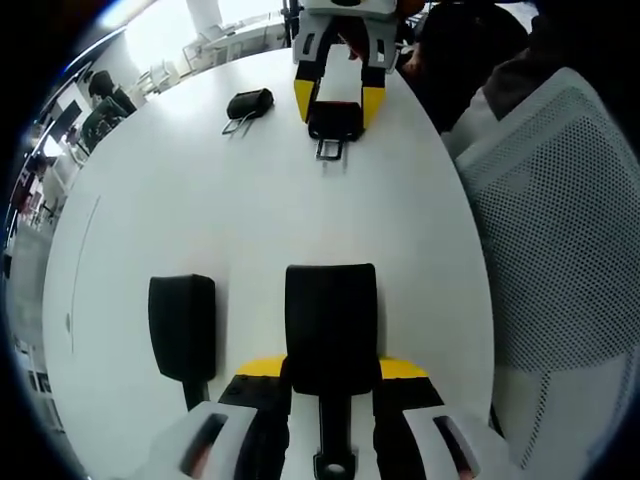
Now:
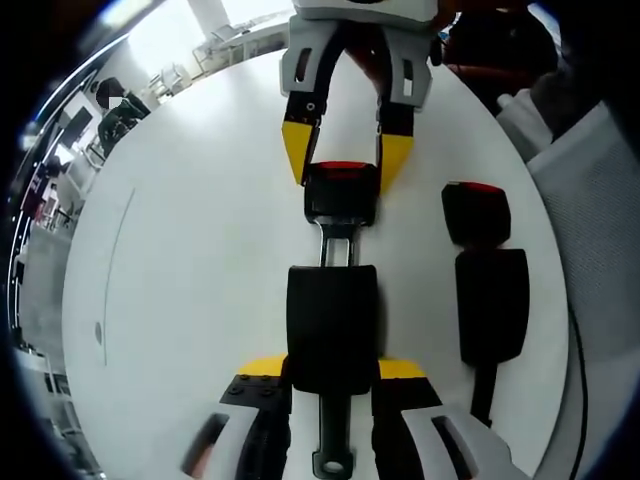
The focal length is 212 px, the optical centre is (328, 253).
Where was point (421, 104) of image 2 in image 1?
moved
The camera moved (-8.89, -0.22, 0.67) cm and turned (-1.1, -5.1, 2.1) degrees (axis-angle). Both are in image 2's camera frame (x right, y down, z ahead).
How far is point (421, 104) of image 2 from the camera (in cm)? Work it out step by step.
In image 1: it moved, so can't triangulate
Estimated depth ~ 10.2 cm
